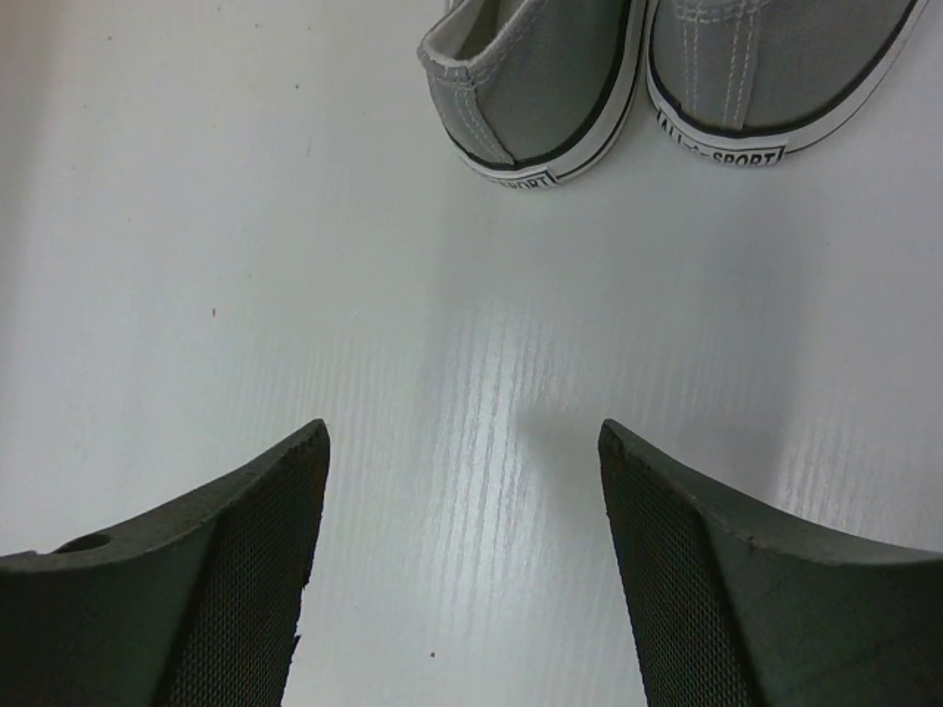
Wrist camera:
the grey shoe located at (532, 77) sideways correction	0.019 meters to the right
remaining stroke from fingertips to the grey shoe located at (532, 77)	0.071 meters
